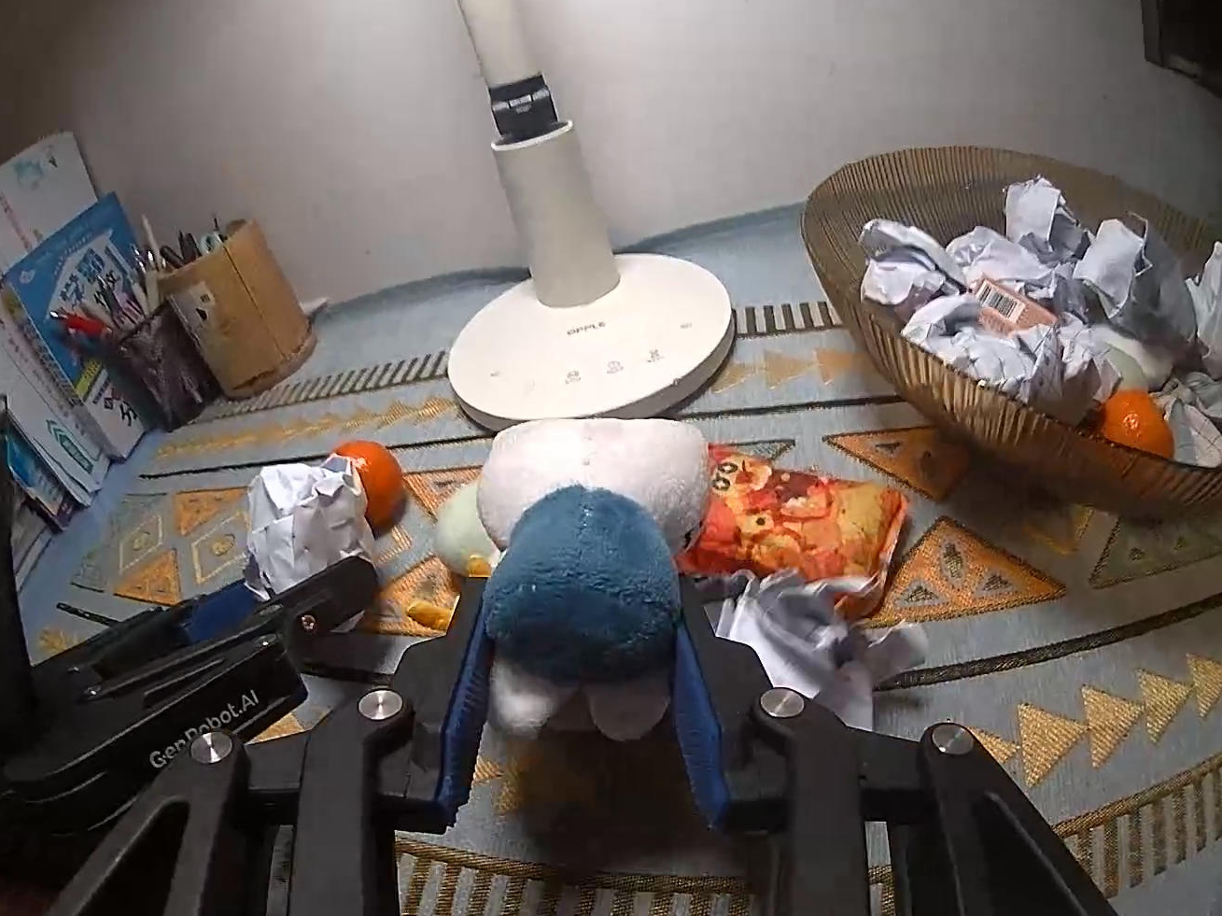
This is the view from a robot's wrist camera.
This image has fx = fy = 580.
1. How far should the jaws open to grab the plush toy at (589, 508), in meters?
0.04 meters
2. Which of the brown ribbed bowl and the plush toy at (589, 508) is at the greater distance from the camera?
the brown ribbed bowl
